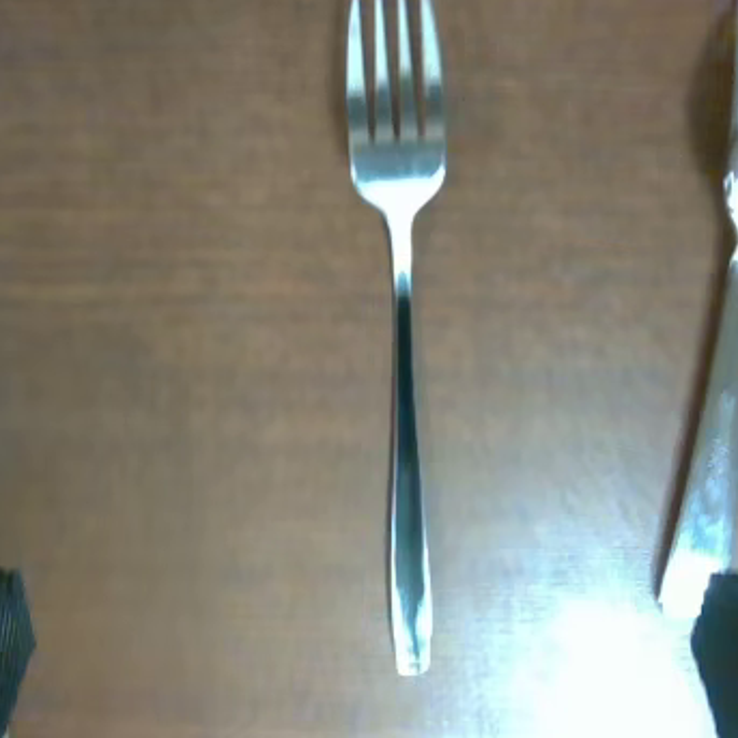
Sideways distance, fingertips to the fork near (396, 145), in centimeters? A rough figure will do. Right: 1 centimeter
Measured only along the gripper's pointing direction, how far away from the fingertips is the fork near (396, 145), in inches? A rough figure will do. 5 inches
